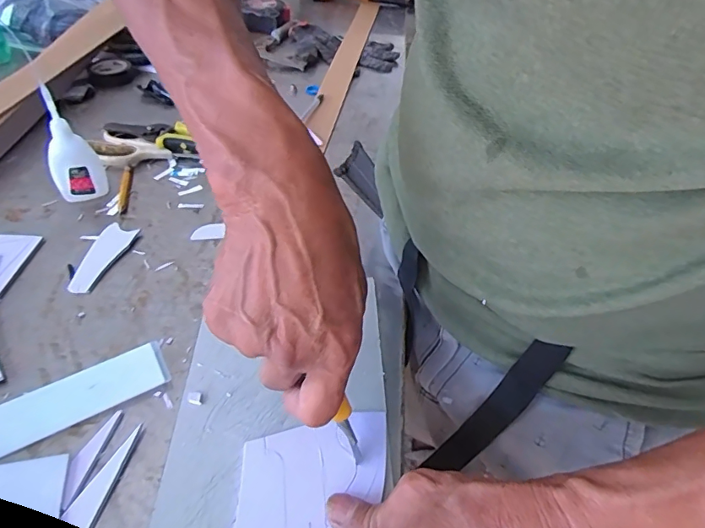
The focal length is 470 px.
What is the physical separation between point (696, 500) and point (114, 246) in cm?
43.7

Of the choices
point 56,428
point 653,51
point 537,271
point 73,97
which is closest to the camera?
point 653,51

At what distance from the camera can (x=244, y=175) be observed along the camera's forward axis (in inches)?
8.75

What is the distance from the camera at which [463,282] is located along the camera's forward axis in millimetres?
293

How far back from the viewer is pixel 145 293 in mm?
394

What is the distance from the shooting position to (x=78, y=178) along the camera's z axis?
0.47 m

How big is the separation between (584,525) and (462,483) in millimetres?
53

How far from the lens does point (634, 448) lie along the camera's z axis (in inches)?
12.69

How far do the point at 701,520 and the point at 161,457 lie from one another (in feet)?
0.92

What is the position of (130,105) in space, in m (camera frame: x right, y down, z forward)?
(-0.297, -0.213, 0.639)

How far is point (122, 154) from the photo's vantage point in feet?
1.73

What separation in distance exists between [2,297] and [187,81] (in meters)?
0.28

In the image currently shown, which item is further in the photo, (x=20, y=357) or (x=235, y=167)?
(x=20, y=357)

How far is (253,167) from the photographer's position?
222 mm

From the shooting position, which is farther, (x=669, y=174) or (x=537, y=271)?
(x=537, y=271)

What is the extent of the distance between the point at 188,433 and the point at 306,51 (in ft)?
2.10

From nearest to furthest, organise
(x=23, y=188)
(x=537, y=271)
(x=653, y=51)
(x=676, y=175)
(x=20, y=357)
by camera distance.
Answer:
(x=653, y=51) → (x=676, y=175) → (x=537, y=271) → (x=20, y=357) → (x=23, y=188)

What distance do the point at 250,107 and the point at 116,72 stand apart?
57.6 cm

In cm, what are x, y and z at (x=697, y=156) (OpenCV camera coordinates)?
(12.9, -4.0, 17.5)

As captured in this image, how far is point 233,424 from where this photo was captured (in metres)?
0.31

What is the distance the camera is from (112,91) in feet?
2.14

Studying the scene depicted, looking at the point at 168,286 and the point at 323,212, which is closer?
the point at 323,212

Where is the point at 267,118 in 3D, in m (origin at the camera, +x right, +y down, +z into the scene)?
(-0.041, -0.069, 0.227)
